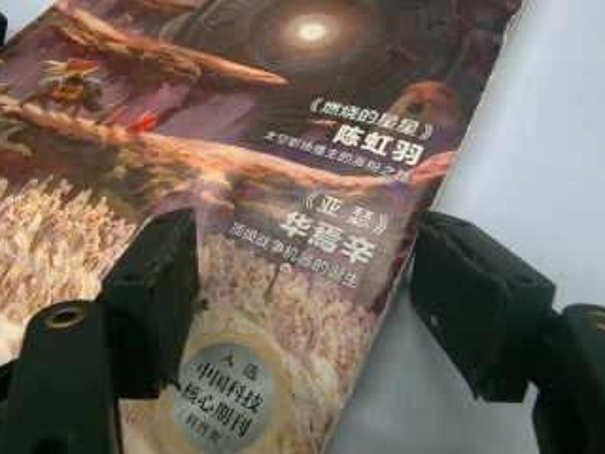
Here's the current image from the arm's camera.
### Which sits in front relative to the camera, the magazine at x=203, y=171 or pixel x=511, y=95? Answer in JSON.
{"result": "magazine at x=203, y=171"}

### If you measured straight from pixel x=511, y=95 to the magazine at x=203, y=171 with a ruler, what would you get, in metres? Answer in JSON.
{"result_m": 0.105}

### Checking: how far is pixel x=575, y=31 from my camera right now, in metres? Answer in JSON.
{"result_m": 0.156}

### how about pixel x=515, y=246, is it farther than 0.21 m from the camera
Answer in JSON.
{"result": false}

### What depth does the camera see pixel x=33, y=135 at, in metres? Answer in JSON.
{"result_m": 0.130}

